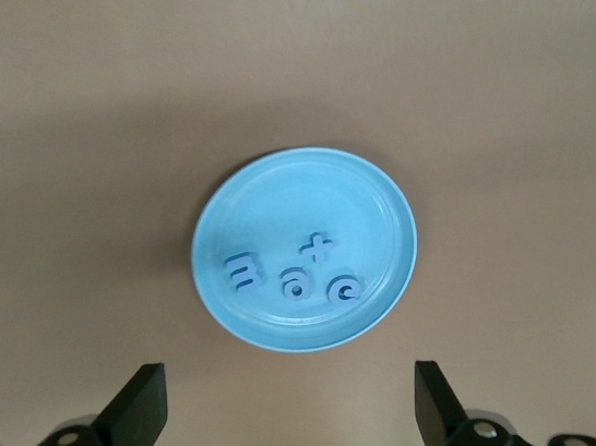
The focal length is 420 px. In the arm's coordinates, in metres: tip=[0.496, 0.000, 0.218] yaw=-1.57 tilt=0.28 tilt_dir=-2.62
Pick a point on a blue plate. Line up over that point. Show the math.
Blue plate: at (305, 245)
Going straight down, the gripper lands at: (266, 198)
Offset right in the picture ~ 0.032 m
Offset up in the picture ~ -0.047 m
Picture right, in the arm's axes = (cos(yaw), sin(yaw)) = (cos(-1.57), sin(-1.57)) = (0.001, -1.000)
Picture up, in the arm's axes = (-sin(yaw), cos(yaw)) = (1.000, 0.001)
Move = offset right * picture right + offset up * picture up = 0.032 * (0.001, -1.000) + (-0.047) * (1.000, 0.001) = (-0.047, -0.032) m
Goal = tip + move = (0.496, 0.000) + (-0.047, -0.032) = (0.449, -0.032) m
Length of the move = sqrt((-0.047)**2 + (-0.032)**2) = 0.057 m
Lined up before moving (within 0.02 m)? 0.057 >= 0.02, so no
